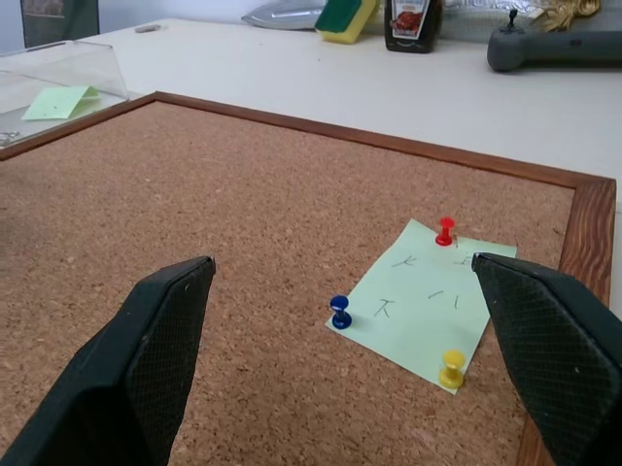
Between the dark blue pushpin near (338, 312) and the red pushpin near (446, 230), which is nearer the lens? The dark blue pushpin
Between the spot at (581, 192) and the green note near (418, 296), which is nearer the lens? The green note near (418, 296)
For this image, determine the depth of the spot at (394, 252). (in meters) 0.179 m
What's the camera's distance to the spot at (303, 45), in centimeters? 57.4 cm
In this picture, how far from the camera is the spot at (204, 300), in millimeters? 94 mm
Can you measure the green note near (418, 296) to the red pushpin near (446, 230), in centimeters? 4.3 cm
